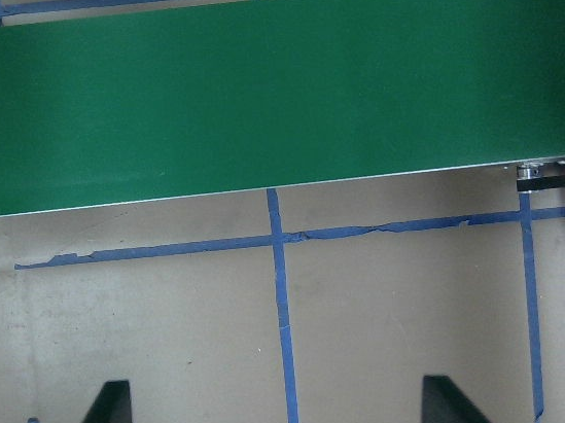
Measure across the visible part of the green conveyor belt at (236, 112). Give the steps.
True size ≈ 14.8 cm
Edge pixels: (225, 5), (245, 189)
Size in pixels = √((245 − 225)² + (189 − 5)²) = 185 px
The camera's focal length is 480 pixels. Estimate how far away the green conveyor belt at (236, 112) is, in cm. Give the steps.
Depth = focal length × true size ÷ size in pixels = 480 × 14.8 ÷ 185 = 38.4 cm
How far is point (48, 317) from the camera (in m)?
0.456
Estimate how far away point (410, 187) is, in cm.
45.3
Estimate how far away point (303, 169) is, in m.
0.380
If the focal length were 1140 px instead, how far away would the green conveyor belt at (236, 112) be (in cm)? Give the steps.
Depth = focal length × true size ÷ size in pixels = 1140 × 14.8 ÷ 185 = 91.2 cm
